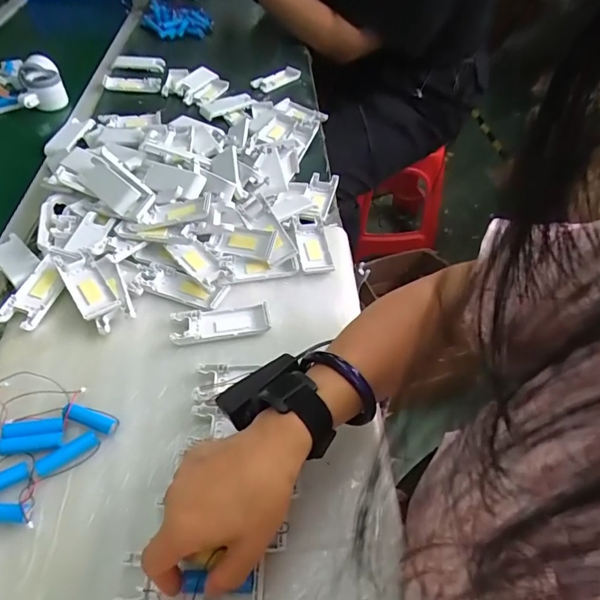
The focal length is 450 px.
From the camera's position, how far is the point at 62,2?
1.19 metres

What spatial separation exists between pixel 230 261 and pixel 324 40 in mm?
789

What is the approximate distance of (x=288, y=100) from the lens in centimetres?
82.3

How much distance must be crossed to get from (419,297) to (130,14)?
113.6 centimetres

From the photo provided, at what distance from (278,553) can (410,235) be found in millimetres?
1309

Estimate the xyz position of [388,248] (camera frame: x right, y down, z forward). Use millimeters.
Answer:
(298, -174, 1514)

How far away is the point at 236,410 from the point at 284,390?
5.3 centimetres

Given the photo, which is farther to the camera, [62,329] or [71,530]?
[62,329]

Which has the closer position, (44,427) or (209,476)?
(209,476)

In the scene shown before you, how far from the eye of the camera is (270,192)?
1.972 ft

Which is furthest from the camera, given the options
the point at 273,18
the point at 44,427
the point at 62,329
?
the point at 273,18

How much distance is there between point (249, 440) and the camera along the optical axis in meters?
0.30

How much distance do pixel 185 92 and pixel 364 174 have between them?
1.639ft

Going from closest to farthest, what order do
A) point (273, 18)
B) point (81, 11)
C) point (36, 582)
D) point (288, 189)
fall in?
point (36, 582) < point (288, 189) < point (273, 18) < point (81, 11)

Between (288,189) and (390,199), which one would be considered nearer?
(288,189)

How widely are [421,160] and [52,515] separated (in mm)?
1211

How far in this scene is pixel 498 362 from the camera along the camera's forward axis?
341mm

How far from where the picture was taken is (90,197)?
576mm

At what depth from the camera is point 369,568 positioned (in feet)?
1.11

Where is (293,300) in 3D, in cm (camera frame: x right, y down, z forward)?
(-0.7, 0.0, 50.3)

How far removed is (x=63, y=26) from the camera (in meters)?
1.19

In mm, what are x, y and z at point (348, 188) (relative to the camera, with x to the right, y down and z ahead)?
(117, -270, 1079)

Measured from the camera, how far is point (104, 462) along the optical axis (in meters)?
0.39
